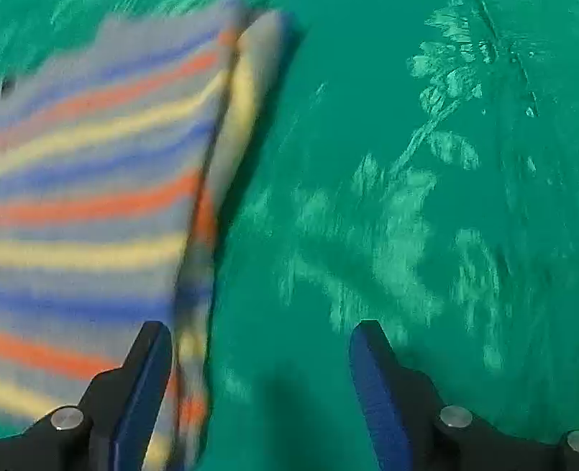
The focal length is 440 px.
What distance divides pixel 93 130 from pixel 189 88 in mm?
76

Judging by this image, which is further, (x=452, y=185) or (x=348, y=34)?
(x=348, y=34)

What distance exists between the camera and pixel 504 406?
0.123m

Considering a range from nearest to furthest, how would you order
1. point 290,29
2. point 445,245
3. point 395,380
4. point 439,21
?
point 395,380
point 445,245
point 439,21
point 290,29

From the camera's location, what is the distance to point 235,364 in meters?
0.163

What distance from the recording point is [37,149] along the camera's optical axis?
0.273 m

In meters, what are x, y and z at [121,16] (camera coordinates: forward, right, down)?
(0.292, -0.127, -0.167)

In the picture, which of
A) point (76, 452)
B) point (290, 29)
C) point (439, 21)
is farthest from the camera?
point (290, 29)

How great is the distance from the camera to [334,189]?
0.178 m

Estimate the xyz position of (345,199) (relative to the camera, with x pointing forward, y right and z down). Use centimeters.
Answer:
(17.5, 2.2, -1.4)

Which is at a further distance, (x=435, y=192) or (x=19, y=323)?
(x=19, y=323)

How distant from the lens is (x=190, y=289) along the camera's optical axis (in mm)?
179

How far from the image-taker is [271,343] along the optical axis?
0.533ft

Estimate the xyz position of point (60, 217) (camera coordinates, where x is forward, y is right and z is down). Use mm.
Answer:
(231, -131, -9)

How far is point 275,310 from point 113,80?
199 mm

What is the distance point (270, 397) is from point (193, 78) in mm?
165

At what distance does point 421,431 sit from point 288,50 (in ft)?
0.657

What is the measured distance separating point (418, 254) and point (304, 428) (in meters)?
0.073

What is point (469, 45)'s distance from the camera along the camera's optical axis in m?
0.182

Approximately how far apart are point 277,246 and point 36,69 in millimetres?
324

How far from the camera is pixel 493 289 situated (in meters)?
0.139

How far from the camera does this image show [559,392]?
0.117 metres

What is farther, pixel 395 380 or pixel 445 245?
pixel 445 245
